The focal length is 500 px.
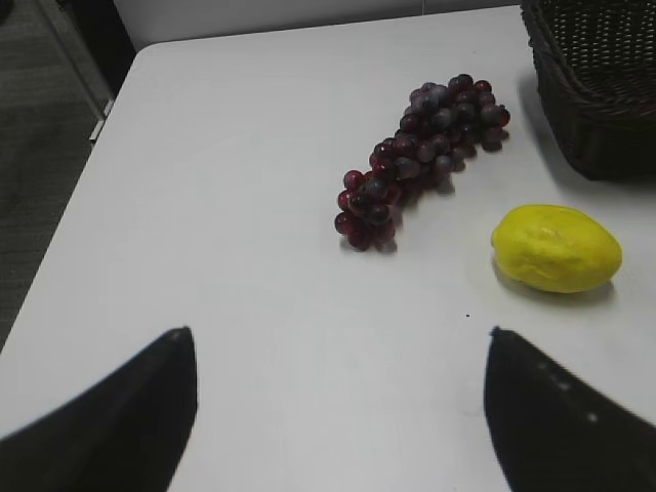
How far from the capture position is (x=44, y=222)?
1.408 metres

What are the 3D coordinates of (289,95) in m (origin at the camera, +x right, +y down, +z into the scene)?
(-0.043, -0.150, 0.568)

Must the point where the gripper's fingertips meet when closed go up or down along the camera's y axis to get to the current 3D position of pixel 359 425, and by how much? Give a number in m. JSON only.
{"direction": "down", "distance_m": 0.089}

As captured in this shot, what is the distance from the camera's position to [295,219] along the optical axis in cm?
44.5

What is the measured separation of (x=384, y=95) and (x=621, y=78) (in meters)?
0.237

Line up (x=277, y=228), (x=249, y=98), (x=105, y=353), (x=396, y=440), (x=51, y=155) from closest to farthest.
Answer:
(x=396, y=440) < (x=105, y=353) < (x=277, y=228) < (x=249, y=98) < (x=51, y=155)

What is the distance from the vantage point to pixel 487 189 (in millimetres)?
447

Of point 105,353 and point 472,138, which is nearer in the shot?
point 105,353

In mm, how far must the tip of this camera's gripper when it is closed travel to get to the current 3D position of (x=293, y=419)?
227

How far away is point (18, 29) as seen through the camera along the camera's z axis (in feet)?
7.182

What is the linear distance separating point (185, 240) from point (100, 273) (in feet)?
0.238

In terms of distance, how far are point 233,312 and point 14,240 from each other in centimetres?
125.5

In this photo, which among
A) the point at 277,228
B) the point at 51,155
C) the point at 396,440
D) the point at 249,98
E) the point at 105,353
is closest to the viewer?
the point at 396,440

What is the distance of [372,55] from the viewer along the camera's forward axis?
1.987ft

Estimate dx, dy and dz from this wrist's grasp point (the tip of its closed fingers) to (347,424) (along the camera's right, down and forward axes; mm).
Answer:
(10, 89, 202)

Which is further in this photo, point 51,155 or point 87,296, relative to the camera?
point 51,155

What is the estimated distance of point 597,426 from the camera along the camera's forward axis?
77mm

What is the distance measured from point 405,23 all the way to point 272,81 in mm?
195

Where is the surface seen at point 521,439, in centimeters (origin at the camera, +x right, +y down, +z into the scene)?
(3.8, 4.1, 9.9)

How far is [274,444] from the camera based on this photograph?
0.319 metres

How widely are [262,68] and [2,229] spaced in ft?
3.818

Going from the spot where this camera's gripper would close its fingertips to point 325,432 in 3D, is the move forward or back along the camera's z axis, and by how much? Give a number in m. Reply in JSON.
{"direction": "forward", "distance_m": 0.201}

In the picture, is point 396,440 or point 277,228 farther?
point 277,228

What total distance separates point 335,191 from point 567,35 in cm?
28.4

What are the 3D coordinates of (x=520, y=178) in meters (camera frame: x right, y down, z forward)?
(0.171, -0.045, 0.452)

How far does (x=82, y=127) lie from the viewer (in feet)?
5.524

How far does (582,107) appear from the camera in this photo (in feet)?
1.235
